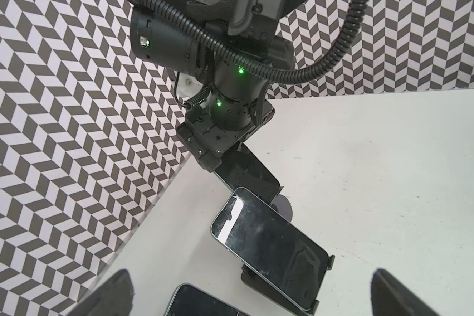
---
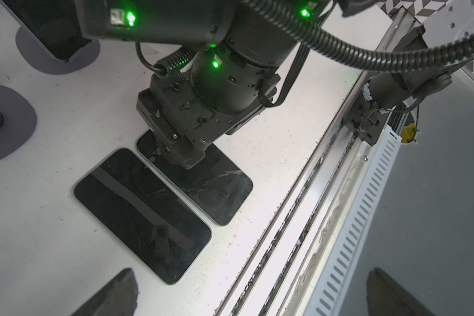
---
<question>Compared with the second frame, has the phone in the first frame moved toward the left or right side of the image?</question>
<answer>right</answer>
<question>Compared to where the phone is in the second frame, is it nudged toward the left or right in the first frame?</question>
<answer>right</answer>
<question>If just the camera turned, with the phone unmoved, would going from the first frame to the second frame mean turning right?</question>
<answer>yes</answer>
